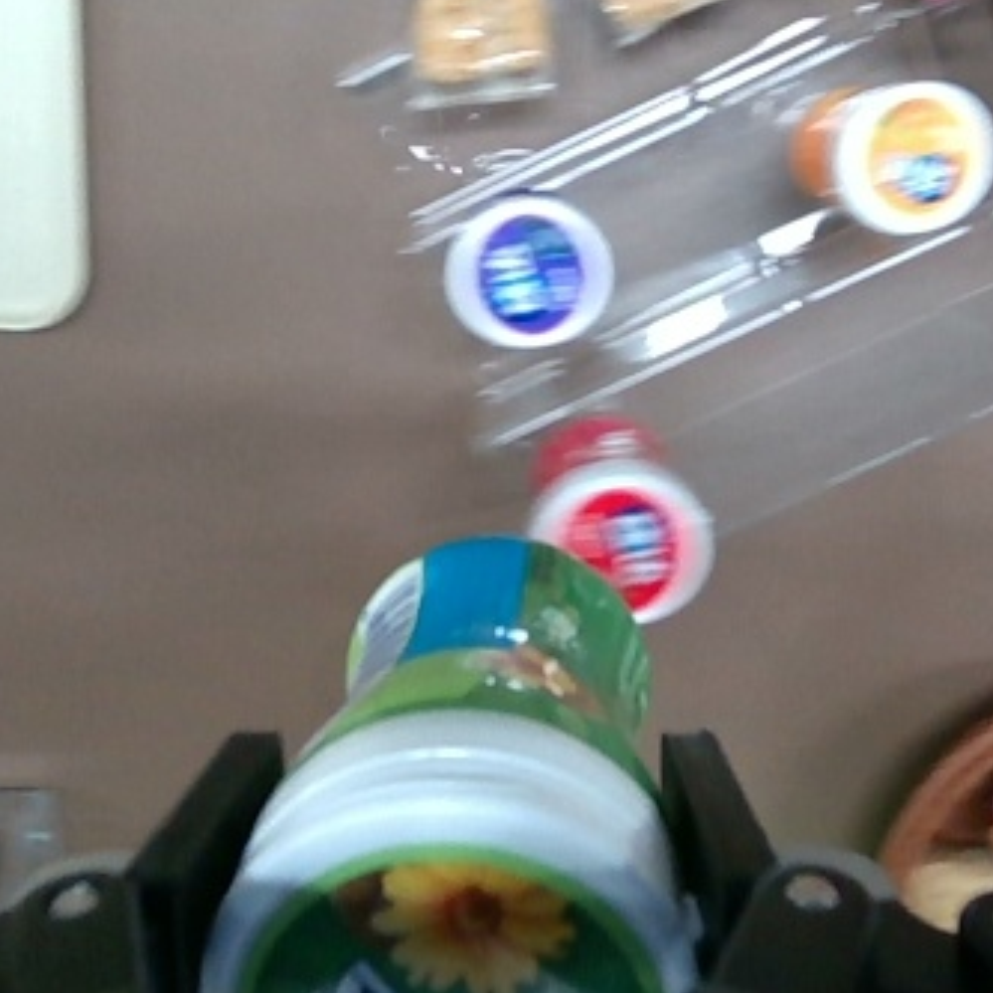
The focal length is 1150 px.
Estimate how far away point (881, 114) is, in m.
0.414
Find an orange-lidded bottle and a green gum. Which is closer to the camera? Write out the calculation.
Orange-lidded bottle: at (905, 156), depth ≈ 41.8 cm
Green gum: at (454, 857), depth ≈ 11.7 cm
Compare the depths: 11.7 < 41.8
Closer: green gum
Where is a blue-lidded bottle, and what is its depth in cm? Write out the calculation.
Position in the image: (532, 272)
Edges: (445, 272), (612, 272)
Apparent span = 612 - 445 = 167 px
Actual span ≈ 6.1 cm
Distance from the camera = focal length · actual span / apparent span = 1150 · 6.1 / 167 = 42.0 cm
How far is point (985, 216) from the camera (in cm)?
59.4
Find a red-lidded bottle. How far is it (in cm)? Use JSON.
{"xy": [621, 526], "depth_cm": 38.0}
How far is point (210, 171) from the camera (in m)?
0.576
